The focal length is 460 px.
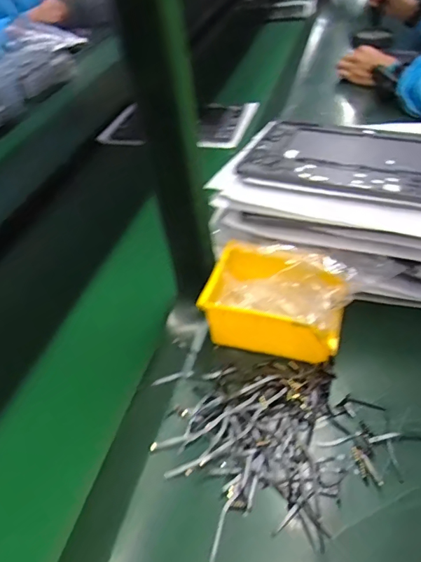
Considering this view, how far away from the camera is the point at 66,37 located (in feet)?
4.418

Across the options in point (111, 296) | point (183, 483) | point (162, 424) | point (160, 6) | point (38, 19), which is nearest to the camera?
point (160, 6)

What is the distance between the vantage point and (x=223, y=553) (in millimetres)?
357

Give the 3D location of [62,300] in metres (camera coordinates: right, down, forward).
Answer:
(-0.272, 0.035, 0.853)

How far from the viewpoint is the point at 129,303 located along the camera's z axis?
20.79 inches

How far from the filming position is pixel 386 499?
1.251 feet

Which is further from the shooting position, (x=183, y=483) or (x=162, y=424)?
(x=162, y=424)

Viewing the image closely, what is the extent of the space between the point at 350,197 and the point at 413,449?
0.832 feet

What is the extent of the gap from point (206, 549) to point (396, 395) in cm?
22.6

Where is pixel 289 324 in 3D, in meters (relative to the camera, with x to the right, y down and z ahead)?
(0.076, 0.041, 0.441)

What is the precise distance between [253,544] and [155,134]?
14.20 inches

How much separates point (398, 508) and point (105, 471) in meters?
0.255

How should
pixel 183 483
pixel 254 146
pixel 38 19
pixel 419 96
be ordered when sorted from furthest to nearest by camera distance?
pixel 38 19
pixel 419 96
pixel 254 146
pixel 183 483

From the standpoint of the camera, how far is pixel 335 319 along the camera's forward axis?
48.3 cm

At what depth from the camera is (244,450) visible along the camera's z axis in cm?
41.6

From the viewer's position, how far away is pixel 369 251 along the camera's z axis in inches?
19.49

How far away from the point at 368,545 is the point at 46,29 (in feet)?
4.997

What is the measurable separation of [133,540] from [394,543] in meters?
0.208

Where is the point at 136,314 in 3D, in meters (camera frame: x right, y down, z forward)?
(-0.083, 0.038, 0.524)

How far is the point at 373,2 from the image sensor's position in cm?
109.7

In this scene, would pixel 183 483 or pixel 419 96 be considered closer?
pixel 183 483

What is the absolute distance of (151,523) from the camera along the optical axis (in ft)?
1.249

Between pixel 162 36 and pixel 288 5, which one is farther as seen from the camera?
pixel 288 5
